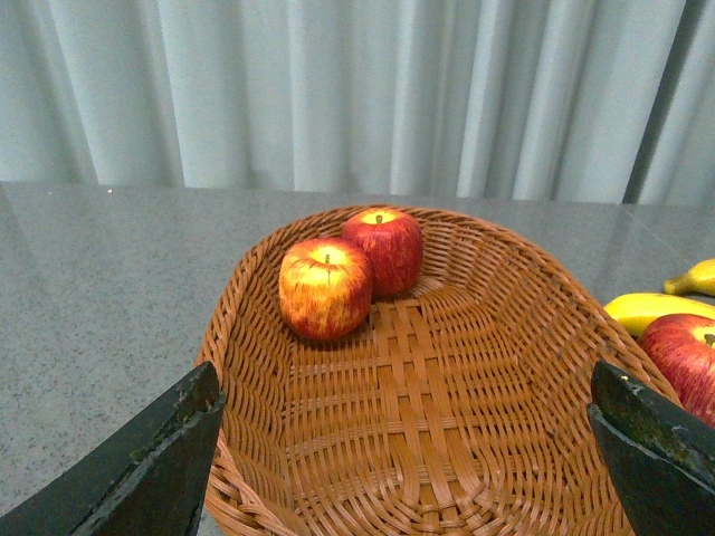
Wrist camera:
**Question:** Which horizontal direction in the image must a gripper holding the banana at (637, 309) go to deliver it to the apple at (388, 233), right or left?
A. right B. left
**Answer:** B

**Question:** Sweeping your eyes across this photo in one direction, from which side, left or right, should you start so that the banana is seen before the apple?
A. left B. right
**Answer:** B

